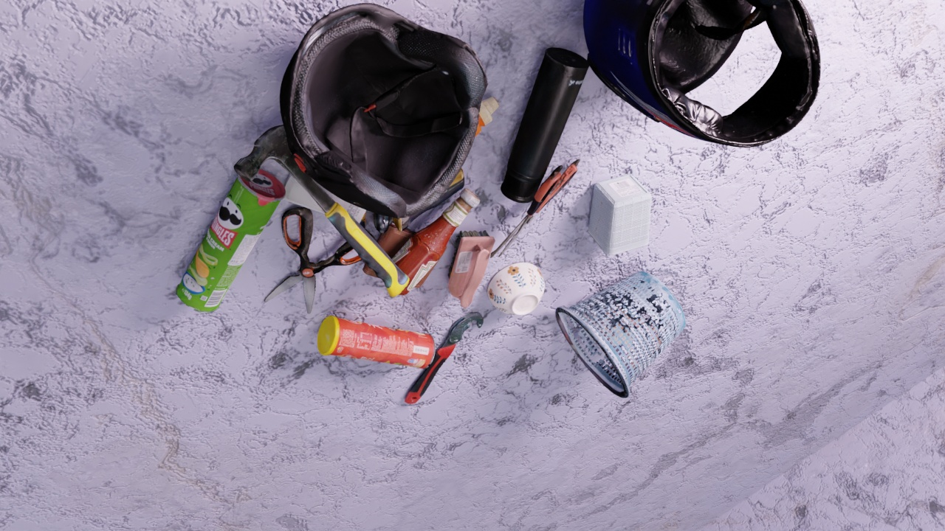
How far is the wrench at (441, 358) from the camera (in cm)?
139.6
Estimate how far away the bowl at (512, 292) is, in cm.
130.5
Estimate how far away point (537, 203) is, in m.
1.137
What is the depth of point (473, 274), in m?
1.175
